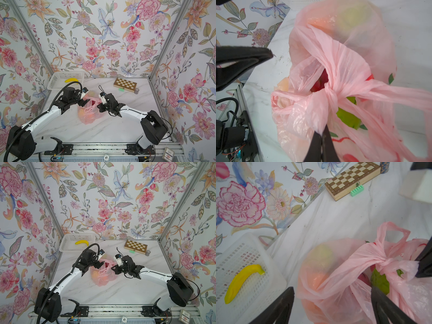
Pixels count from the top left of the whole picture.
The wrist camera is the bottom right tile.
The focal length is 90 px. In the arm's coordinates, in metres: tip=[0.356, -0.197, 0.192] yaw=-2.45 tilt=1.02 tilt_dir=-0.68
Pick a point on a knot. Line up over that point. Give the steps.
Knot: at (385, 261)
Where the gripper would land: (353, 294)
Gap right in the image ≈ 0.067 m
Gap up in the image ≈ 0.038 m
Image right, in the arm's axes = (cos(yaw), sin(yaw)) = (cos(-2.45), sin(-2.45)) = (-0.770, -0.638)
Image up, in the arm's axes = (-sin(yaw), cos(yaw)) = (0.638, -0.770)
Move = gap right × image right + gap up × image up = 0.067 × (-0.770, -0.638) + 0.038 × (0.638, -0.770) = (-0.027, -0.072) m
Target = tip + move = (0.356, -0.197) + (-0.027, -0.072) = (0.329, -0.269) m
Length of the move = √((-0.027)² + (-0.072)²) = 0.077 m
Lined up to begin with (within 0.02 m)? 0.077 ≥ 0.02, so no
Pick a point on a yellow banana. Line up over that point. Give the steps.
Yellow banana: at (242, 281)
Where the gripper would land: (353, 294)
Gap right in the image ≈ -0.415 m
Gap up in the image ≈ 0.045 m
Image right, in the arm's axes = (cos(yaw), sin(yaw)) = (cos(-2.45), sin(-2.45)) = (-0.770, -0.638)
Image up, in the arm's axes = (-sin(yaw), cos(yaw)) = (0.638, -0.770)
Move = gap right × image right + gap up × image up = -0.415 × (-0.770, -0.638) + 0.045 × (0.638, -0.770) = (0.348, 0.230) m
Target = tip + move = (0.356, -0.197) + (0.348, 0.230) = (0.704, 0.033) m
Length of the move = √(0.348² + 0.230²) = 0.417 m
Lined up to begin with (within 0.02 m)? 0.417 ≥ 0.02, so no
